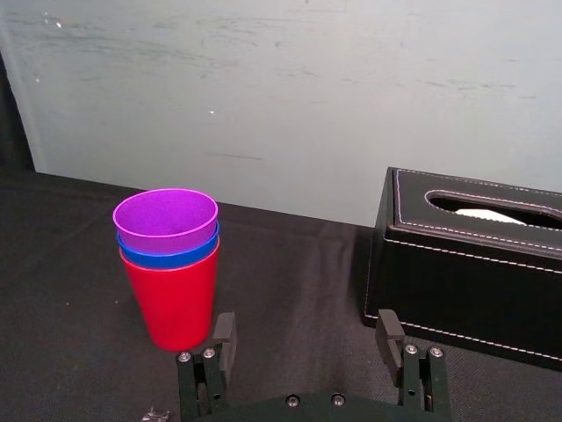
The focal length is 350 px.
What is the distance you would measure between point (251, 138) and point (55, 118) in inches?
18.14

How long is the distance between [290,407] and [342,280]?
22.7cm

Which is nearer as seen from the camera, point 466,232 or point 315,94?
point 466,232

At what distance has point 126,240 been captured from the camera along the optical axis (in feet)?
0.658

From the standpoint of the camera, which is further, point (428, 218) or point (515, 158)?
point (515, 158)

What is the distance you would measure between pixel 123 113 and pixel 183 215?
599 millimetres

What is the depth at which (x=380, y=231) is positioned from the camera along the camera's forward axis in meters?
0.290

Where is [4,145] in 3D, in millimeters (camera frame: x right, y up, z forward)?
(-613, 156, 751)

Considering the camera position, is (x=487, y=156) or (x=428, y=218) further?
(x=487, y=156)

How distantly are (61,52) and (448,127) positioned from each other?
2.557ft

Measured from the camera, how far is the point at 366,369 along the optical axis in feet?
0.816

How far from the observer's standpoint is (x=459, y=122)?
0.615 meters

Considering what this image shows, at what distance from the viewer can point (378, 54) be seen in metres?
0.592

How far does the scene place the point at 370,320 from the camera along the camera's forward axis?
28.0 cm

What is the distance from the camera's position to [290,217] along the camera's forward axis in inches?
17.01

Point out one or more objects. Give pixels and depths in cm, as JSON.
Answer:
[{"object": "purple cup", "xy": [165, 219], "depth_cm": 25.2}, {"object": "black stitched tissue box", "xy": [470, 258], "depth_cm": 23.2}, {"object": "blue cup", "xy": [168, 258], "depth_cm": 20.3}, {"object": "red cup", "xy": [171, 300], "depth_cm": 22.1}]

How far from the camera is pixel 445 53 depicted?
22.48 inches

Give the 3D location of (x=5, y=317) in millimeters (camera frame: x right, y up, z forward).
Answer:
(-217, -79, 266)
